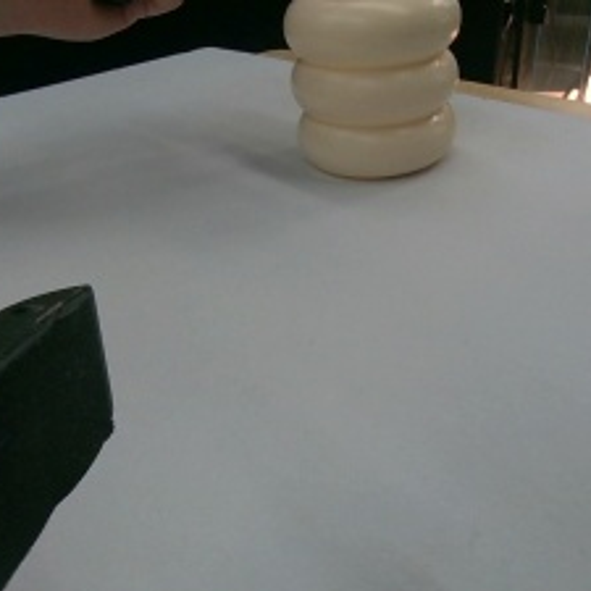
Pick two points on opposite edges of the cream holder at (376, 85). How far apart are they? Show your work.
Real size ≈ 9.5 cm
Edge pixels: (292, 89), (453, 89)
Apparent size = 453 - 292 = 161 px
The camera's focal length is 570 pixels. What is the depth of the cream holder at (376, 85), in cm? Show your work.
Distance = focal length × real size / apparent size = 570 × 9.5 / 161 = 33.6 cm
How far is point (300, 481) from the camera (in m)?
0.176
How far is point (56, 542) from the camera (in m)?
0.165
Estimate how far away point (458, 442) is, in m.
0.184
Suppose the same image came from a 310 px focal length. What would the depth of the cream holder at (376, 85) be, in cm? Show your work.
Distance = focal length × real size / apparent size = 310 × 9.5 / 161 = 18.3 cm
